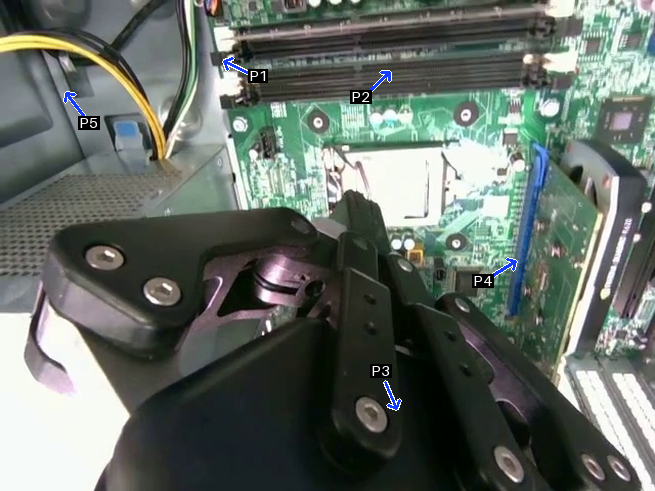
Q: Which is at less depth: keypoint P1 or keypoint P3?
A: keypoint P3
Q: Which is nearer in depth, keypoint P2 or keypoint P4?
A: keypoint P2
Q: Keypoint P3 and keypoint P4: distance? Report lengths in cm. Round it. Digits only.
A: 20
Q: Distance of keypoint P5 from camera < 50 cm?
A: Yes.
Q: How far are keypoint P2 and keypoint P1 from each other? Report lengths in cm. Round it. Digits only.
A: 8
